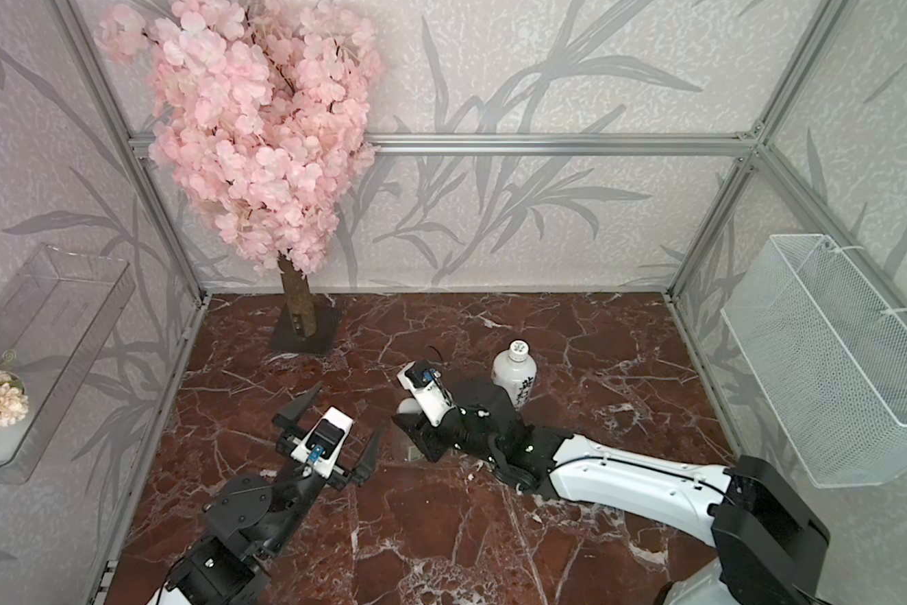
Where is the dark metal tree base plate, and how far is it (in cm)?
(285, 338), 113.6 cm
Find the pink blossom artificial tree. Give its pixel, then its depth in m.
(279, 160), 0.650 m
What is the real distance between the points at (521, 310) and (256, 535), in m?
0.839
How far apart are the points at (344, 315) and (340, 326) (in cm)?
3.6
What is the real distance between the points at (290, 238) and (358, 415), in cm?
40.3
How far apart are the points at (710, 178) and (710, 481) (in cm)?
80.2
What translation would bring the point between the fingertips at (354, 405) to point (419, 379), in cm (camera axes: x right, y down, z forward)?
8.8, -3.3, 0.9
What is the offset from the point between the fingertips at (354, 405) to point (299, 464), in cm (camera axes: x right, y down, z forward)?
-5.7, 6.1, -7.4
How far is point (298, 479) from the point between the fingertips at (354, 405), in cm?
12.7
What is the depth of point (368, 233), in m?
1.149
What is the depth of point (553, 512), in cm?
89.0
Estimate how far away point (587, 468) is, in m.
0.561
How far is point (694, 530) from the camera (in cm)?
47.9
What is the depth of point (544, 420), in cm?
100.5
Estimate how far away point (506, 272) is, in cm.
123.9
